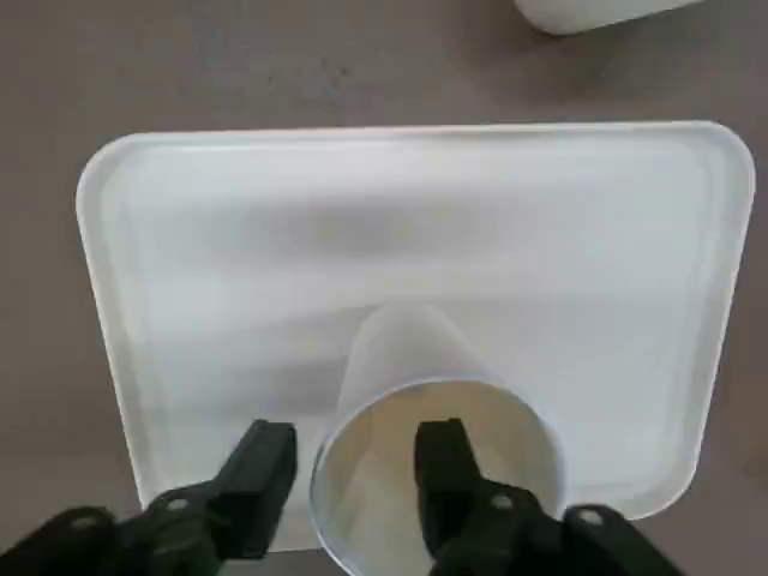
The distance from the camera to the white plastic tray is 230 mm.
